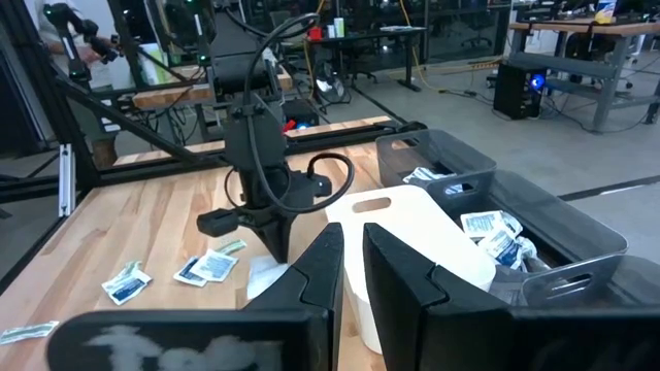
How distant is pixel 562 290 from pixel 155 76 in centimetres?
199.4

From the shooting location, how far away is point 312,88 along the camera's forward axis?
3813mm

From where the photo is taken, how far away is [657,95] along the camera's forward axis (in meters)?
2.497

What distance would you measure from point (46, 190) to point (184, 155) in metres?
0.287

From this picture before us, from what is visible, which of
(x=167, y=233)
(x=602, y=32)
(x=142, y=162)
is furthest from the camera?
(x=602, y=32)

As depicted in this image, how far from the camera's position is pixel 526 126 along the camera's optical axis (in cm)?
292.5

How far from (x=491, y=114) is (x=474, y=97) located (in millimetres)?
627

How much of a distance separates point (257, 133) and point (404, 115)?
3.287m

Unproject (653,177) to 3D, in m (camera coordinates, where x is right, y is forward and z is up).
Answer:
(2.006, 2.047, 0.045)

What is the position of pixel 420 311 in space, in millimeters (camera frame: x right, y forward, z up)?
(16, 60, -23)

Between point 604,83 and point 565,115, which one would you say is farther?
point 565,115

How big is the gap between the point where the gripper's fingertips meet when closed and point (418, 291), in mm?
46

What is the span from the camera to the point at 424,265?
0.075 m

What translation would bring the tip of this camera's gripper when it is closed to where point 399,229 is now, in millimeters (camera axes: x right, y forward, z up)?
(86, 347, -42)

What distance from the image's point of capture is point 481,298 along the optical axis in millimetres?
61

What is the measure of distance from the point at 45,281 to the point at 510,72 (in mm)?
3513

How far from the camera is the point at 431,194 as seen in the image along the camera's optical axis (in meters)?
0.469

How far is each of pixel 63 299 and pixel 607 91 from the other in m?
2.989

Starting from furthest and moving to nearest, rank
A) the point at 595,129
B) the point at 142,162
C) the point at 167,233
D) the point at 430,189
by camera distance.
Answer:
1. the point at 595,129
2. the point at 142,162
3. the point at 167,233
4. the point at 430,189

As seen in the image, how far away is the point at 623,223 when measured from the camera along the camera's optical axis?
1.704 meters

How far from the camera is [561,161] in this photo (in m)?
2.331

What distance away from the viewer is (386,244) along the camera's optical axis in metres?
0.087

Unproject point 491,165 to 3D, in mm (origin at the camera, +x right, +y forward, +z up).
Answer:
(243, 498, 30)

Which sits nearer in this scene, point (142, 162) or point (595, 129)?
point (142, 162)

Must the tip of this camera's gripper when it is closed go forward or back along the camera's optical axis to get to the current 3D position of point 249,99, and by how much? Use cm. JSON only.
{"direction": "forward", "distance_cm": 23.3}

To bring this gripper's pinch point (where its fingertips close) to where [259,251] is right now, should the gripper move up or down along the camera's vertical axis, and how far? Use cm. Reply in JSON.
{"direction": "down", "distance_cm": 8.0}

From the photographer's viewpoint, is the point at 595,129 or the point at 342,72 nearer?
the point at 595,129
